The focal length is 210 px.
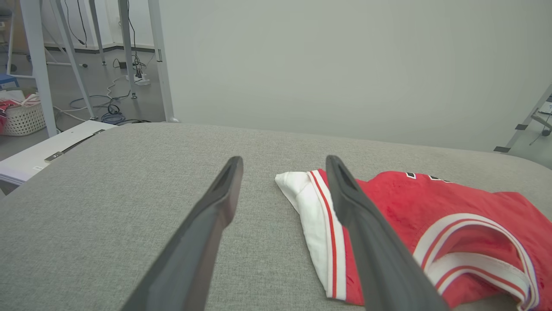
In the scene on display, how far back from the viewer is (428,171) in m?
0.368

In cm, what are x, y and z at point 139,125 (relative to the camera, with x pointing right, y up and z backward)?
(-27.7, 4.6, -42.7)

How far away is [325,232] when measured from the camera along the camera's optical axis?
0.212m

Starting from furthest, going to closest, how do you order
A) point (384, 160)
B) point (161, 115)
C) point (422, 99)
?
point (161, 115), point (422, 99), point (384, 160)

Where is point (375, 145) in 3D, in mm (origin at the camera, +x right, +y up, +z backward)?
(212, 6, -442)

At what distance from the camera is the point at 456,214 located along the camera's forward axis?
0.677ft

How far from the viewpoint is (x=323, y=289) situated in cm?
18.7

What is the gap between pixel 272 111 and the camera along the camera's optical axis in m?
0.667

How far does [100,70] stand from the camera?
73.27 inches

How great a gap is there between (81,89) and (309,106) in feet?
3.815

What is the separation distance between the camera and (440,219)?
208 mm

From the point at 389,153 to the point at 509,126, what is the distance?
0.626 meters

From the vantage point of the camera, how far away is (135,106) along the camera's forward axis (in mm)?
1320

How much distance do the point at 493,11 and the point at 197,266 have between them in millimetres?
826

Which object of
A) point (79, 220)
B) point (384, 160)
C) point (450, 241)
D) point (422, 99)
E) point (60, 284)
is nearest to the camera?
point (60, 284)

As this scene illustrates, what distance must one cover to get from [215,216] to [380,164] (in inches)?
14.04

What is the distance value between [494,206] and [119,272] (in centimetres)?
40.9

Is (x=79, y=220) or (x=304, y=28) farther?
(x=304, y=28)

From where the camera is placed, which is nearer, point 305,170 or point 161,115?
point 305,170

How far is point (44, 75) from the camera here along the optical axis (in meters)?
0.741

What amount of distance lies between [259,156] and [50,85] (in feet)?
6.675

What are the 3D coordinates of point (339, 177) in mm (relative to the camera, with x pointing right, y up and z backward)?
(27, -12, -89)

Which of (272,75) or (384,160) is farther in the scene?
(272,75)
